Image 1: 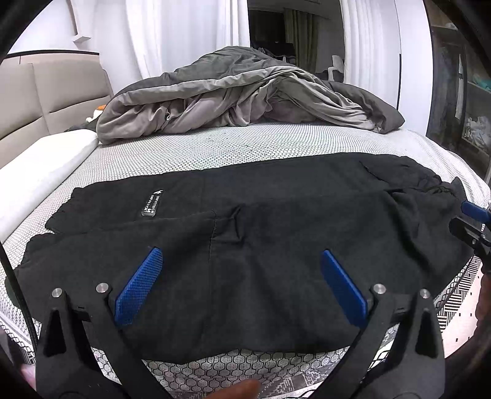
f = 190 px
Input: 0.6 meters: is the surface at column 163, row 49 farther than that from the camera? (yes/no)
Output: Yes
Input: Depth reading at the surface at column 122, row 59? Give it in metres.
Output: Approximately 1.16 meters
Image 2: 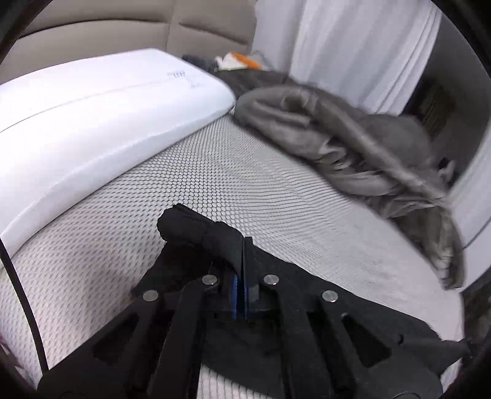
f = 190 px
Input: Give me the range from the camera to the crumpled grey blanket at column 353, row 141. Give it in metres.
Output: Approximately 0.42 meters
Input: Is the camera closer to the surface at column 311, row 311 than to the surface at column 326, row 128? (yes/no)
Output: Yes
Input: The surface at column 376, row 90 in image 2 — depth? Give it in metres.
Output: Approximately 1.06 meters
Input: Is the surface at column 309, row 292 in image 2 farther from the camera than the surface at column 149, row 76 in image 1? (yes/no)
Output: No
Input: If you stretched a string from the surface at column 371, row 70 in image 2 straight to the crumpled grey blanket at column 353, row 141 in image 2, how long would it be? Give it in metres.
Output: Approximately 1.30 meters
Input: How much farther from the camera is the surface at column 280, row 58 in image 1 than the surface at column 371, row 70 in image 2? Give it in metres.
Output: 2.08 meters
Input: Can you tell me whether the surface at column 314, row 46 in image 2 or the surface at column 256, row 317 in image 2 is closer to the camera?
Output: The surface at column 256, row 317 in image 2
